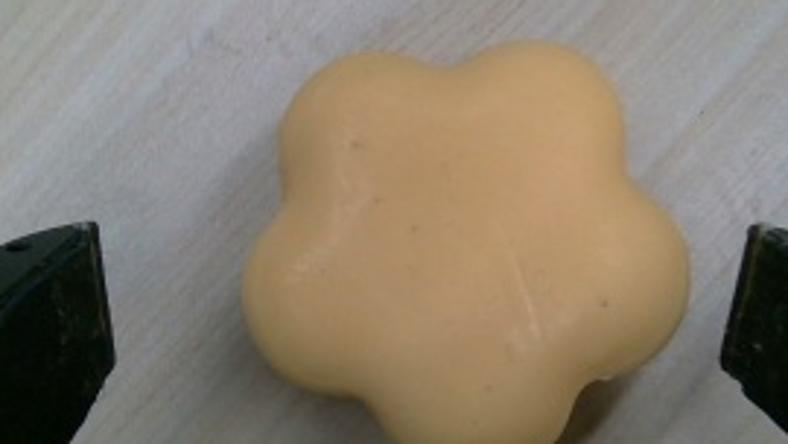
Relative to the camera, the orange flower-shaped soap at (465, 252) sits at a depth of 8.5 cm.
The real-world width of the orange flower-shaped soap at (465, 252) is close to 6.0 cm.
